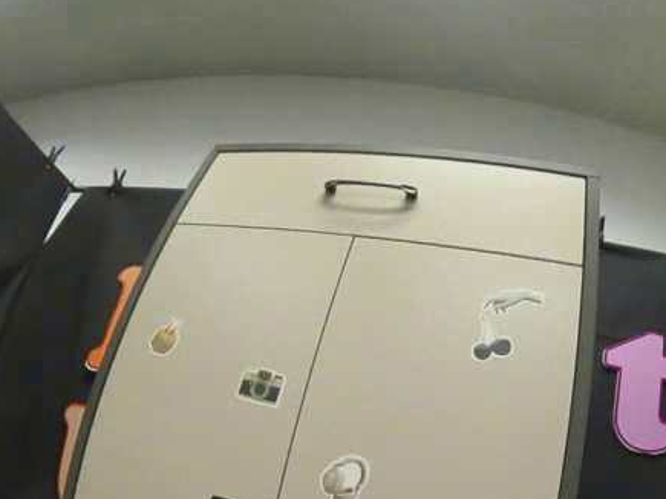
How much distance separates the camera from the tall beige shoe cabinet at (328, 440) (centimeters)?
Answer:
42.4
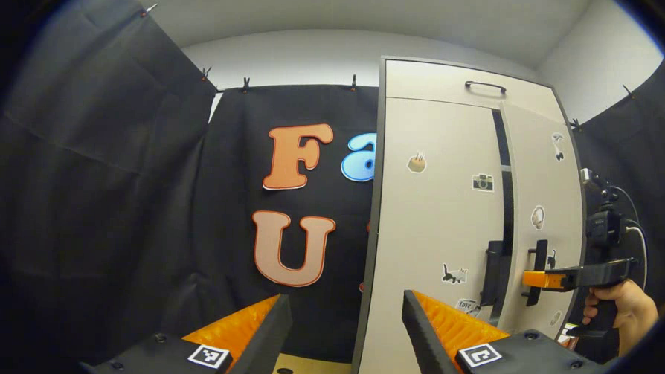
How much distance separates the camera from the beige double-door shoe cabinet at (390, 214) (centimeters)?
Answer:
41.4
